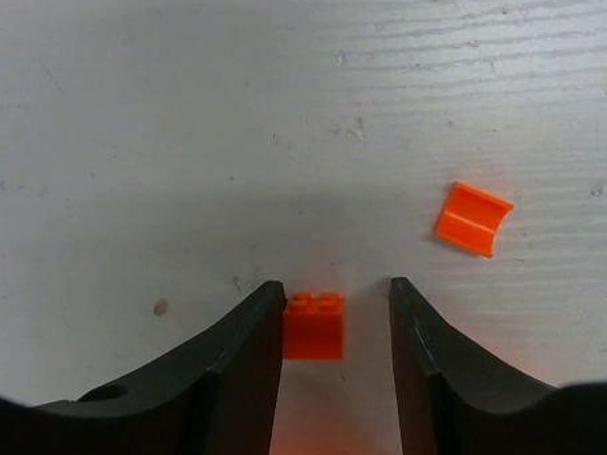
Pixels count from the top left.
<question>does the camera sit more than 7 cm from the small orange brick at (312, 324)
Reply YES or NO.</question>
<answer>YES.</answer>
<question>When you look at this photo, can you tell me which of the two, the surface at (458, 14) or the surface at (75, 192), is positioned farther away from the camera that took it?</question>
<answer>The surface at (75, 192) is further away.</answer>
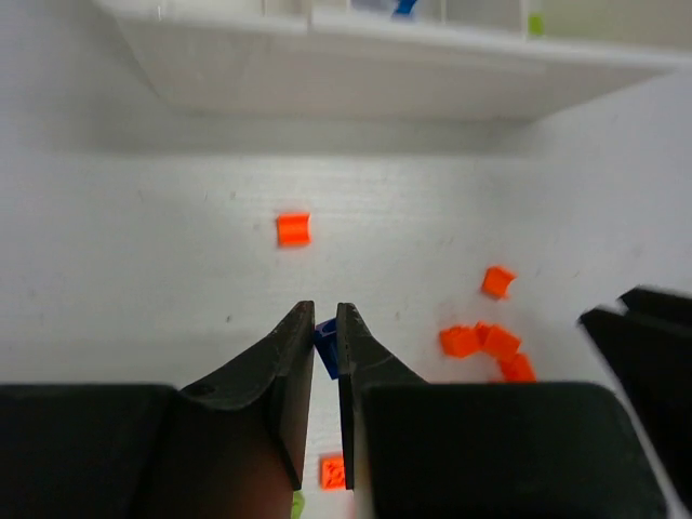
<question>does the camera sit more than 30 cm from the lone orange brick at (293, 229)
Reply YES or NO.</question>
<answer>NO.</answer>
<question>When you look at this photo, can you tell me which of the two, the tray wall at (378, 65) or the surface at (653, 245), is positioned farther away from the camera that took it?</question>
<answer>The surface at (653, 245) is further away.</answer>
